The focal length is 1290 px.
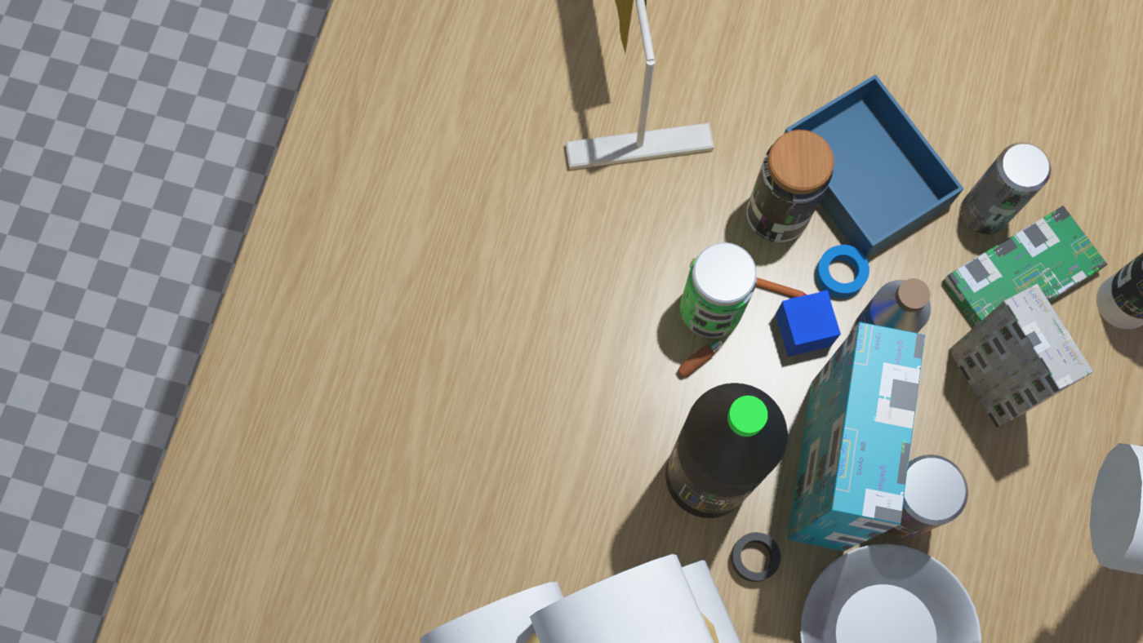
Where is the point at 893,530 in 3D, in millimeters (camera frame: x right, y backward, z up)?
(320, -1277, -208)

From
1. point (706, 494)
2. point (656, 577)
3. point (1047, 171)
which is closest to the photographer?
point (656, 577)

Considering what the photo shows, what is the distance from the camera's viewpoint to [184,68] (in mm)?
2239

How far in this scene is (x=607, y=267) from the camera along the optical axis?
1.38 m

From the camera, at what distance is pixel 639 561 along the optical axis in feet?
4.26

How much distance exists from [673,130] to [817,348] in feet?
0.94

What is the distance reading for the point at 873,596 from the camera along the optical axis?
4.214 feet

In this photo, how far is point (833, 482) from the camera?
1100 mm

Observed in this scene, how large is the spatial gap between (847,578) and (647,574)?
1.701 feet

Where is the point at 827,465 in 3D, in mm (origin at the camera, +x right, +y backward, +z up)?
(228, -1146, -129)

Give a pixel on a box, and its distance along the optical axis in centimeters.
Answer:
(1019,356), 120.7 centimeters

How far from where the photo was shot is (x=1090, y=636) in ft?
4.19

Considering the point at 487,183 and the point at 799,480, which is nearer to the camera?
the point at 799,480

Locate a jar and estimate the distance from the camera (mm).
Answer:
(718, 290), 1241 mm

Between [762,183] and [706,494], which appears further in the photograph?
[762,183]

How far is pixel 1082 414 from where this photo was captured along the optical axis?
133.9 centimetres

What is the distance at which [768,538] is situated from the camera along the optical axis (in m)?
1.28

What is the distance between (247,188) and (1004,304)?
1.39 metres

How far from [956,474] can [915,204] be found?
33.7 centimetres
